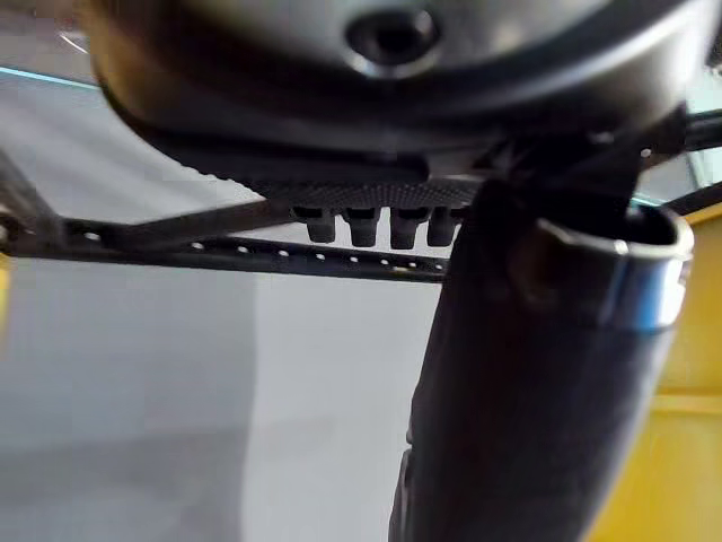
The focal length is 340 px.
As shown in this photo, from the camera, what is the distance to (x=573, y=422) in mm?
51

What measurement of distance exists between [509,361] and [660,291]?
22mm

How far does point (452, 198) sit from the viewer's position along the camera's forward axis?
7.7cm

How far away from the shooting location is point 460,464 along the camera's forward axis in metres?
0.062

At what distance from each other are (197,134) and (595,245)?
5.9cm

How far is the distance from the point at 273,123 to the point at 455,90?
1.01 inches

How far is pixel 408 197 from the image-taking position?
7.9 centimetres

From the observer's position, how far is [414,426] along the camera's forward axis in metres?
0.075

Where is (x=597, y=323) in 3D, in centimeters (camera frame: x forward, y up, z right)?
(4.7, -0.5, 3.0)

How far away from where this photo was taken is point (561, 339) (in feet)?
0.156

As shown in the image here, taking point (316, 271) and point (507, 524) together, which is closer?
point (507, 524)

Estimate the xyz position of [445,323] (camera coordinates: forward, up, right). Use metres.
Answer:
(0.062, -0.006, 0.013)

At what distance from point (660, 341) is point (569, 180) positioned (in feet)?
0.088

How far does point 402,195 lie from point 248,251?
47.3 centimetres

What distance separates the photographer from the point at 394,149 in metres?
0.053

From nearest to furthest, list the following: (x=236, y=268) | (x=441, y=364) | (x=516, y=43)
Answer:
(x=516, y=43)
(x=441, y=364)
(x=236, y=268)

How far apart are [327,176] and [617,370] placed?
55 millimetres

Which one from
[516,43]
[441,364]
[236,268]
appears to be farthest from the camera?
[236,268]

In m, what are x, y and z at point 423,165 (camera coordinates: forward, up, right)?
(0.057, 0.021, 0.008)

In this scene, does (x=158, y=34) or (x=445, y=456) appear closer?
(x=158, y=34)

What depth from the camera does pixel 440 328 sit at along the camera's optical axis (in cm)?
6.4

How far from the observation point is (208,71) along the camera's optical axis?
0.044 meters

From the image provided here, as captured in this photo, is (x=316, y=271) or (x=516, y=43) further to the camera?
(x=316, y=271)
